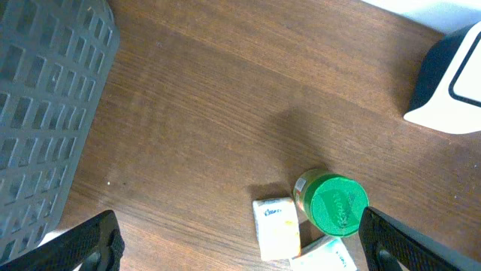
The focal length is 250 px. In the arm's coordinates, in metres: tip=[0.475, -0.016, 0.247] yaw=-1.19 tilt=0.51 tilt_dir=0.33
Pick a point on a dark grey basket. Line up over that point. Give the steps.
Dark grey basket: at (58, 33)
Where the gripper would land: (235, 169)
Offset right in the image ≈ -0.160 m
Offset up in the image ≈ 0.131 m
Image right, in the arm's axes = (cos(yaw), sin(yaw)) = (cos(-1.19), sin(-1.19)) = (0.372, -0.928)
Image up, in the arm's axes = (-sin(yaw), cos(yaw)) = (0.928, 0.372)
Move = offset right · image right + offset up · image up = -0.160 · (0.372, -0.928) + 0.131 · (0.928, 0.372) = (0.062, 0.197) m
New position = tip + move = (0.475, -0.016) + (0.062, 0.197) = (0.537, 0.181) m
Distance to move = √(0.062² + 0.197²) = 0.207 m
Already lined up (within 0.02 m)? 0.207 ≥ 0.02, so no
